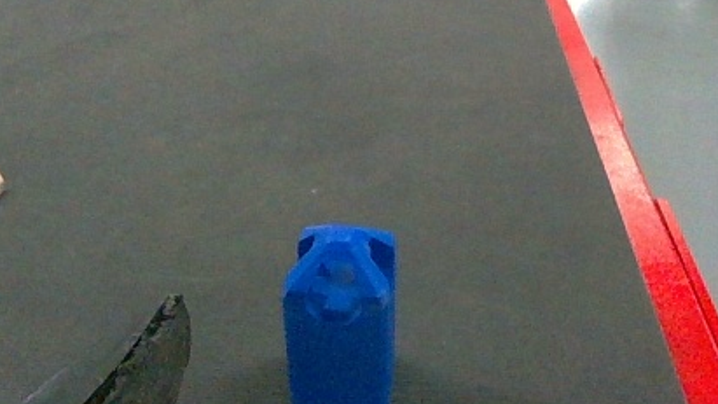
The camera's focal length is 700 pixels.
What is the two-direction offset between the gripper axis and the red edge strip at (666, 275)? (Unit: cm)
right by 14.4, then down by 23.2
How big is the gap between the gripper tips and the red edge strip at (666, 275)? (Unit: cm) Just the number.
37.9
